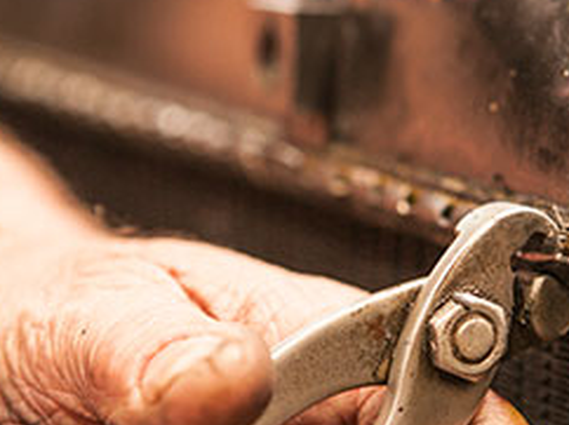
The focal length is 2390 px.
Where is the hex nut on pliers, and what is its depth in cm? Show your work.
Position in the image: (469, 336)
Opposite edges: (450, 374), (483, 299)
Apparent span = √((483 − 450)² + (374 − 299)²) = 82 px
True span ≈ 1.8 cm
Depth = focal length × true span ÷ apparent span = 2390 × 1.8 ÷ 82 = 52.5 cm
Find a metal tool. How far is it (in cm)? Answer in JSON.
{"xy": [363, 353], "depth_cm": 53.4}
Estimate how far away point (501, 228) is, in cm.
53.4
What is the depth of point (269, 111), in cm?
72.2
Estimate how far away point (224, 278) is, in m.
0.593
